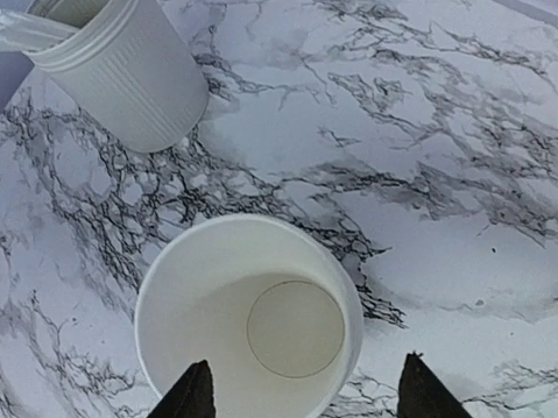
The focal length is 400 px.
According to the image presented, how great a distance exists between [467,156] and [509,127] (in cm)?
4.8

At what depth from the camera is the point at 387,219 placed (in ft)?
0.950

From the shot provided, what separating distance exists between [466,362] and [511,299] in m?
0.055

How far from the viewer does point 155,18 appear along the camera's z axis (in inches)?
10.51

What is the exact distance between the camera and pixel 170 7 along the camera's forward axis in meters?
0.428

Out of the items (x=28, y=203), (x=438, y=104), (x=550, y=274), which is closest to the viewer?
(x=550, y=274)

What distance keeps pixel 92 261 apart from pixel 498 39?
0.430 m

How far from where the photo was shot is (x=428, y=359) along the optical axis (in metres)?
0.251

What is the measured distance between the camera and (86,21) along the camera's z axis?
0.298 m

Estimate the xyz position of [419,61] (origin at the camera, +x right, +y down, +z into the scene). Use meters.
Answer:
(0.125, -0.131, 0.326)

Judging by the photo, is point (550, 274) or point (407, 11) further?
point (407, 11)

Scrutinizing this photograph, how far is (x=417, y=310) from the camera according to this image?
0.264 m

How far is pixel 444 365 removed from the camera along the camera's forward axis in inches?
9.72

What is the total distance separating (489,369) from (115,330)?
292 millimetres

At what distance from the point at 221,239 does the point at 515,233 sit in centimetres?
21.7

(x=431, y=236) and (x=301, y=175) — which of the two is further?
(x=301, y=175)

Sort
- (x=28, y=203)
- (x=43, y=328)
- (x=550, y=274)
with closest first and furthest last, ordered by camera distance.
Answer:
(x=550, y=274) < (x=43, y=328) < (x=28, y=203)

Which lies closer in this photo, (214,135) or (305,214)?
(305,214)

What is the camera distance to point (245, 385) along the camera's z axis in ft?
0.622

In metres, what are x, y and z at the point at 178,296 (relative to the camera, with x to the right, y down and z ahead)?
(-0.045, 0.040, 0.175)

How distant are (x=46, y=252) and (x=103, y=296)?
0.091m

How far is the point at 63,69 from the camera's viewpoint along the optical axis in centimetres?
23.7

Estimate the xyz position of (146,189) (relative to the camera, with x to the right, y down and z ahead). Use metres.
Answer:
(-0.120, -0.017, 0.349)
